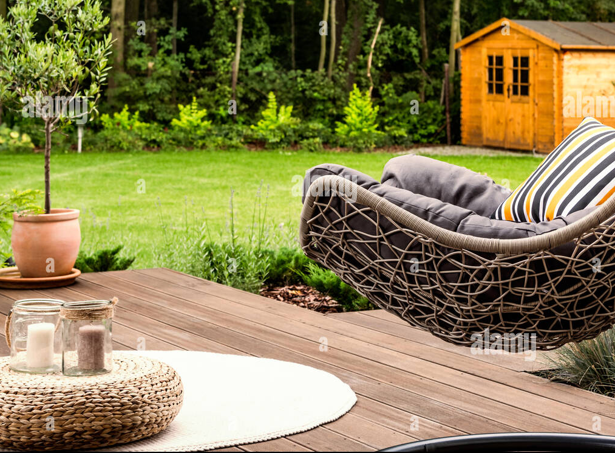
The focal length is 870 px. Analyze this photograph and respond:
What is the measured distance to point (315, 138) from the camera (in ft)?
47.0

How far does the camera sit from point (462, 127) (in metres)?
15.2

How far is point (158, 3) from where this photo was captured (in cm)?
1786

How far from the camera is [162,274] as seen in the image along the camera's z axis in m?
5.36

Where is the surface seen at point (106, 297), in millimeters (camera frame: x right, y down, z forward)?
(-1083, 379, 4722)

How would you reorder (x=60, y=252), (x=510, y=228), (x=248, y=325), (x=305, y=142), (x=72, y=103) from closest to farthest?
(x=510, y=228) → (x=248, y=325) → (x=60, y=252) → (x=72, y=103) → (x=305, y=142)

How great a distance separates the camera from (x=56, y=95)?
5231mm

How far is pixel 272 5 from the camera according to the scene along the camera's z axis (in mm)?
18162

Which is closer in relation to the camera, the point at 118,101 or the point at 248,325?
the point at 248,325

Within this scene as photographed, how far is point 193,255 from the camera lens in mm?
5573

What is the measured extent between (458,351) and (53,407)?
1735 mm

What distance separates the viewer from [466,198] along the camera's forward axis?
3.04 metres

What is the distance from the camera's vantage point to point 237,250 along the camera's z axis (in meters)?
5.41

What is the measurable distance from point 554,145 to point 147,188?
646cm

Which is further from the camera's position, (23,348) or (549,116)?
(549,116)

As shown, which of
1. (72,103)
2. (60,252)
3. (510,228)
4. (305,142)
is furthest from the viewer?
(305,142)

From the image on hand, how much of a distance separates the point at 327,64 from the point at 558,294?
1525cm

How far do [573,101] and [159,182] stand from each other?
6.51 meters

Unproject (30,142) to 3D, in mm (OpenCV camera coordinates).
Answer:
(-4253, -1288, 13451)

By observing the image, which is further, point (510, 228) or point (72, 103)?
point (72, 103)

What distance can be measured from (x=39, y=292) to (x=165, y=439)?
2.48m

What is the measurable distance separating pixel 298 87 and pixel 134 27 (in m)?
3.09

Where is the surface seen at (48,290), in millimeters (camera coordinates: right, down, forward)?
(-1442, 359, 4893)
